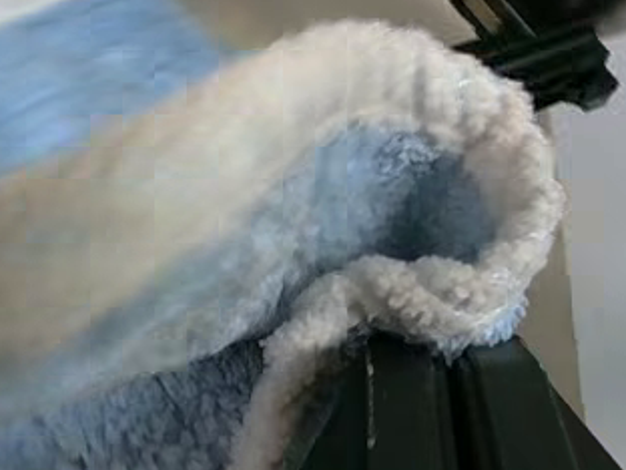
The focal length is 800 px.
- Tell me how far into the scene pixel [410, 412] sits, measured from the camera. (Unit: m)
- It's about 0.070 metres away.
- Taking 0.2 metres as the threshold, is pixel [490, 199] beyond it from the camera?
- No
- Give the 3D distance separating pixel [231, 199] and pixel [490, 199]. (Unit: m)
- ~0.027 metres
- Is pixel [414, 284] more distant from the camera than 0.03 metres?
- Yes
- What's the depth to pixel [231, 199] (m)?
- Roughly 0.080 metres from the viewpoint.
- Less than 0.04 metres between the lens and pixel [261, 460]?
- No
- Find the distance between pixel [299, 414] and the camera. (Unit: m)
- Depth: 0.081 metres.
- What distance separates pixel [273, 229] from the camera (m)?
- I'd say 0.084 metres.
